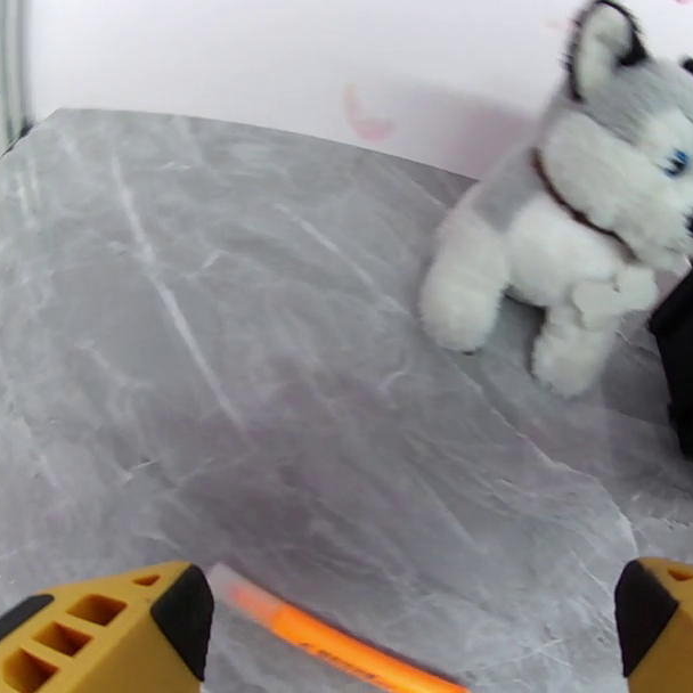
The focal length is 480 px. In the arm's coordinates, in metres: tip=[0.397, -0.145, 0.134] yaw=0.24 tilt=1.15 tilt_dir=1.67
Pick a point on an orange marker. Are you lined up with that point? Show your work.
Orange marker: pixel (292, 624)
Where the gripper would land if it went straight down: (335, 628)
Error right in the picture ≈ -0.018 m
Error up in the picture ≈ 0.000 m
Picture right, in the arm's axes = (cos(yaw), sin(yaw)) = (cos(0.24), sin(0.24)) = (0.971, 0.238)
Picture up, in the arm's axes = (-sin(yaw), cos(yaw)) = (-0.238, 0.971)
Move = error right × picture right + error up × picture up = -0.018 × (0.971, 0.238) + 0.000 × (-0.238, 0.971) = (-0.017, -0.004) m
Goal = tip + move = (0.397, -0.145) + (-0.017, -0.004) = (0.380, -0.149) m
Length of the move = √((-0.017)² + (-0.004)²) = 0.017 m
Lined up (within 0.02 m)? 0.017 < 0.02, so yes
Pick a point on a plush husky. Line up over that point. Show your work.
Plush husky: pixel (602, 203)
Where the gripper would land if it went straight down: (335, 628)
Error right in the picture ≈ 0.089 m
Error up in the picture ≈ 0.169 m
Picture right, in the arm's axes = (cos(yaw), sin(yaw)) = (cos(0.24), sin(0.24)) = (0.971, 0.238)
Picture up, in the arm's axes = (-sin(yaw), cos(yaw)) = (-0.238, 0.971)
Move = error right × picture right + error up × picture up = 0.089 × (0.971, 0.238) + 0.169 × (-0.238, 0.971) = (0.046, 0.185) m
Goal = tip + move = (0.397, -0.145) + (0.046, 0.185) = (0.443, 0.040) m
Length of the move = √(0.046² + 0.185²) = 0.191 m
Already lined up (within 0.02 m)? 0.191 ≥ 0.02, so no
